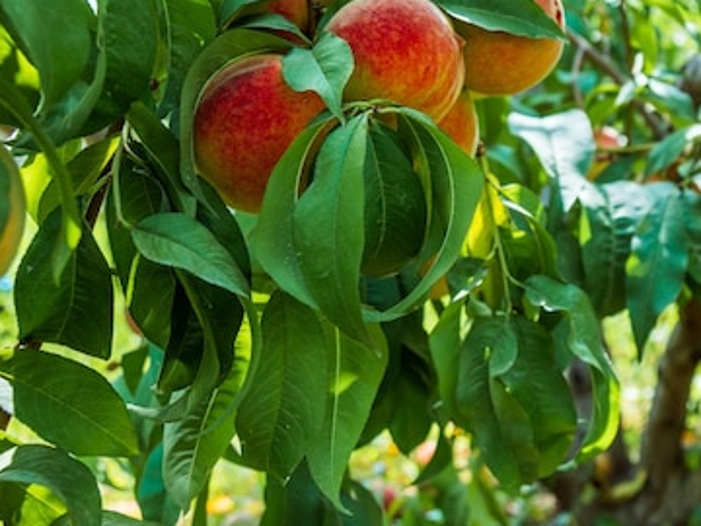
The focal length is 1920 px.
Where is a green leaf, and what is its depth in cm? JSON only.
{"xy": [335, 226], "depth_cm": 79.3}
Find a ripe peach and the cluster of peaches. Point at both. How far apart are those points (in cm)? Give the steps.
Ripe peach: at (248, 127), depth ≈ 84.3 cm
Cluster of peaches: at (380, 73), depth ≈ 86.1 cm
Offset in the image plane ≈ 6.1 cm
Depth offset = 86.1 - 84.3 = 1.8 cm
Total distance = √(offset in the image plane² + depth offset²) = √(6.1² + 1.8²) = 6.4 cm
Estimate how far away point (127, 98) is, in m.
0.833
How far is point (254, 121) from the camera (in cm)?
84.4
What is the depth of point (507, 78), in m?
0.970
